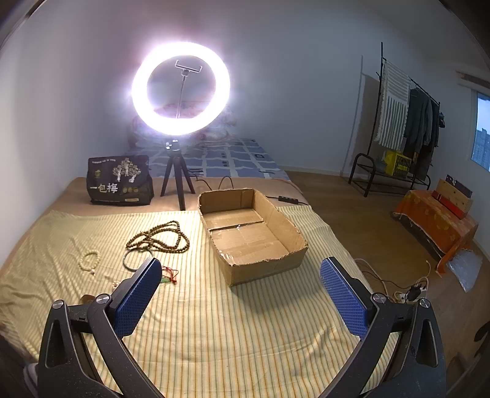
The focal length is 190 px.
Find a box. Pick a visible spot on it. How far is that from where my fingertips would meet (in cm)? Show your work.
Where the fingertips would meet: pixel (242, 255), depth ≈ 12.9 cm
Box: pixel (256, 243), depth ≈ 42.0 cm
Ahead = object depth − fingertip depth = 42.0 − 12.9 = 29.1 cm
Right of the fingertips ≈ 3.3 cm
Down from the fingertips ≈ 5.5 cm
Distance = √(ahead² + right² + down²) = √(29.1² + 3.3² + 5.5²) = 29.8 cm
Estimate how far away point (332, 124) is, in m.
1.741
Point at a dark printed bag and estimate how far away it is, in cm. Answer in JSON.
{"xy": [116, 180], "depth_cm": 48.7}
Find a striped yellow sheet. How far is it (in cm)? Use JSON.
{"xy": [273, 336], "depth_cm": 23.5}
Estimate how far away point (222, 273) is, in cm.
34.2
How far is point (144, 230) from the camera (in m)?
0.423
